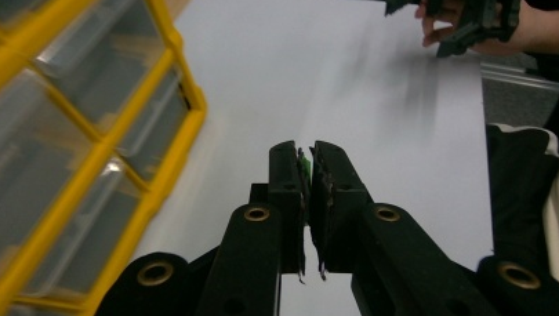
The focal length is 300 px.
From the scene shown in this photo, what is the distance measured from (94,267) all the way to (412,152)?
0.356 meters

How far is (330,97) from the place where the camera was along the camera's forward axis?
16.30 inches

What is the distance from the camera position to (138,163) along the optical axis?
0.966 ft

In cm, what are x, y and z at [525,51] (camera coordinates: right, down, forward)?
(33.3, -14.4, 40.7)

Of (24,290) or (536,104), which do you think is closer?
(24,290)

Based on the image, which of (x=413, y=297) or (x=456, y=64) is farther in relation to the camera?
(x=456, y=64)

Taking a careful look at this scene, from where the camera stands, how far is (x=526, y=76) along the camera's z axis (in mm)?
1230

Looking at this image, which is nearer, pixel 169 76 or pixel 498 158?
pixel 169 76

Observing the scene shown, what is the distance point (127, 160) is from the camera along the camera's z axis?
0.277m

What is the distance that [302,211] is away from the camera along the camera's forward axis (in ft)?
0.268

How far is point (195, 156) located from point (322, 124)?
16.7 cm

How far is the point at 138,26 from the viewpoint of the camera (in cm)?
25.4

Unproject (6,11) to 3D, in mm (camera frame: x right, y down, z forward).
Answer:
(-150, -80, 162)

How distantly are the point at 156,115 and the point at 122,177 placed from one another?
0.218 ft

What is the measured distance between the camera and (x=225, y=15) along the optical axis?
0.519 m

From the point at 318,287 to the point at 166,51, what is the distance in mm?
275

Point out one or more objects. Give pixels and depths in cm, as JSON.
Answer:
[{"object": "organizer", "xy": [87, 130], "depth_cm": 22.6}]

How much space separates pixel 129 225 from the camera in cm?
30.1
